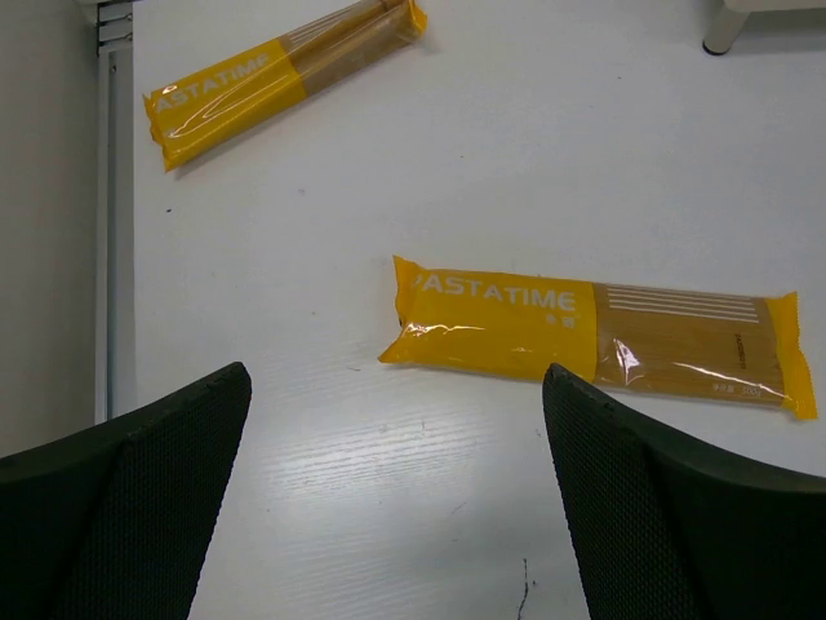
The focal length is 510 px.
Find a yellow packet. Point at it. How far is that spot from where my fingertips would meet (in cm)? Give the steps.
Where the fingertips would meet: pixel (392, 371), depth ≈ 14.9 cm
Yellow packet: pixel (654, 341), depth ≈ 36.3 cm
Ahead = object depth - fingertip depth = 36.3 - 14.9 = 21.4 cm
Right of the fingertips ≈ 18.0 cm
Down from the fingertips ≈ 0.3 cm
Straight-line distance = √(ahead² + right² + down²) = √(21.4² + 18.0² + 0.3²) = 28.0 cm
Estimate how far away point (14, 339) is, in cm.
38.7
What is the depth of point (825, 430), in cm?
35.8
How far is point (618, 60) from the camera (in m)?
0.474
